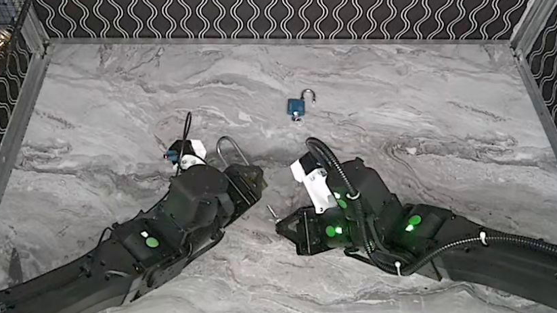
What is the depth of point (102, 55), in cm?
120.7
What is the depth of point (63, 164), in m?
1.020
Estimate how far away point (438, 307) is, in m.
0.850
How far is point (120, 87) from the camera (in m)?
1.145
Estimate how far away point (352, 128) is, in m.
1.073
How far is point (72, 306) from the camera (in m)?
0.506
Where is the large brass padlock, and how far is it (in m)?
(217, 154), 1.057 m
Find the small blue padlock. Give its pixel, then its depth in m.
(296, 108), 1.090 m
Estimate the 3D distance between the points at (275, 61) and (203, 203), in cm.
62.0
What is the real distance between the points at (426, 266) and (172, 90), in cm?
70.2
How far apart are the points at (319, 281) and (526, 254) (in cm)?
42.0
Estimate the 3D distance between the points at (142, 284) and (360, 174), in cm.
29.7
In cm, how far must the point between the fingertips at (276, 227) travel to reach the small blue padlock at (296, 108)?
33.5
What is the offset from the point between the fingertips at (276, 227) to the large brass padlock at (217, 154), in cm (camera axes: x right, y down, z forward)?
-11.3, -9.0, 24.1
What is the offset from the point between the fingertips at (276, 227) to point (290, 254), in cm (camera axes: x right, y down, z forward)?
2.9, 7.2, 8.8
